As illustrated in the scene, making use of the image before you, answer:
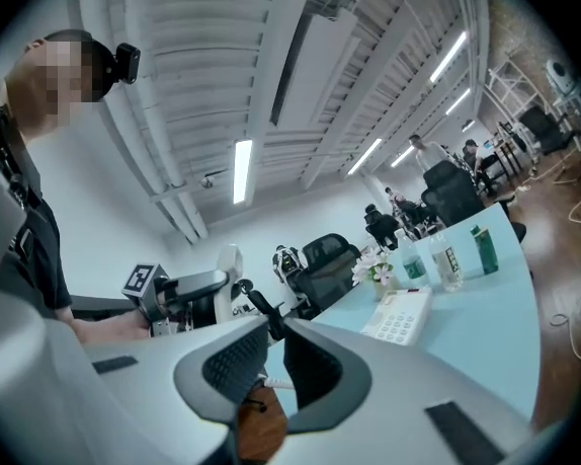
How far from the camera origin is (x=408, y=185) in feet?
15.32

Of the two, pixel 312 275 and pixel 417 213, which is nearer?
pixel 312 275

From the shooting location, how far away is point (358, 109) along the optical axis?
219.7cm

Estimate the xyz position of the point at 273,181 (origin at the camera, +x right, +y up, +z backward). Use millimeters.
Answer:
(-398, 1239, -3627)

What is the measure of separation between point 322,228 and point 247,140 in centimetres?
271.4

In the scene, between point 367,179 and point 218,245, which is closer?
point 218,245

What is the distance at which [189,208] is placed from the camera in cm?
198.7

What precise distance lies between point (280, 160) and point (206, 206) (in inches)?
73.51

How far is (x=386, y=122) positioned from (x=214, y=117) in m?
3.95

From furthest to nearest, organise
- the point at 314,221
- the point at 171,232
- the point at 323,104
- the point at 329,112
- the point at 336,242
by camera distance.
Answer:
the point at 314,221
the point at 171,232
the point at 329,112
the point at 323,104
the point at 336,242

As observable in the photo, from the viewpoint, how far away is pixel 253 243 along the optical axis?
3.20 metres

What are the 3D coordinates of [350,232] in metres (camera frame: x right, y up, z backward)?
(1.572, 0.006, -3.886)

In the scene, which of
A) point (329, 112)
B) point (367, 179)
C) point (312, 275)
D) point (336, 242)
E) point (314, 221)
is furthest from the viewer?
point (367, 179)

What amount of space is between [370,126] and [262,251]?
162.82 inches

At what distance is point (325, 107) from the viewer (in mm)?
2265

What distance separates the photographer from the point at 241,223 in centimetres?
329.1

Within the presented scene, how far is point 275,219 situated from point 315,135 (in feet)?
6.55

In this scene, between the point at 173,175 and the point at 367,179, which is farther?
the point at 367,179

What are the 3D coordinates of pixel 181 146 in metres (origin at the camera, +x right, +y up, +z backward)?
(-1.481, 1.215, -1.672)

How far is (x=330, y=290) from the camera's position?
868 mm

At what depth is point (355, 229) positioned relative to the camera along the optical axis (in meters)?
3.96

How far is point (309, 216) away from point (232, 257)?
3.61m

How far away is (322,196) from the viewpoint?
410.4cm
